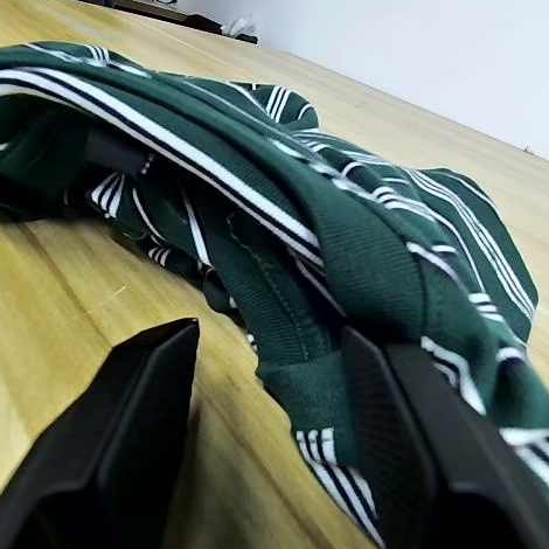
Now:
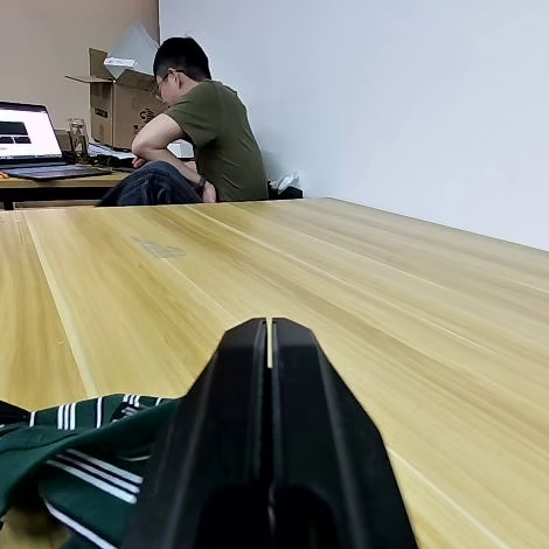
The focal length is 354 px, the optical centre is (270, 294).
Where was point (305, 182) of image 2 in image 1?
[261, 28]
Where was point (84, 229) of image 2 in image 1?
out of view
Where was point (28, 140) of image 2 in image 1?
out of view
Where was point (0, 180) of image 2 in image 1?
out of view
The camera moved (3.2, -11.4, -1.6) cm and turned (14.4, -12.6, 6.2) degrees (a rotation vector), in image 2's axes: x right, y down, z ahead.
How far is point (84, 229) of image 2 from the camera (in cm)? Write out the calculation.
Same point in image 1: out of view, so can't triangulate
Estimated depth ≈ 62.9 cm
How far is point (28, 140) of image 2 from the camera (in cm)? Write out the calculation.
Same point in image 1: out of view, so can't triangulate
Estimated depth ≈ 131.8 cm
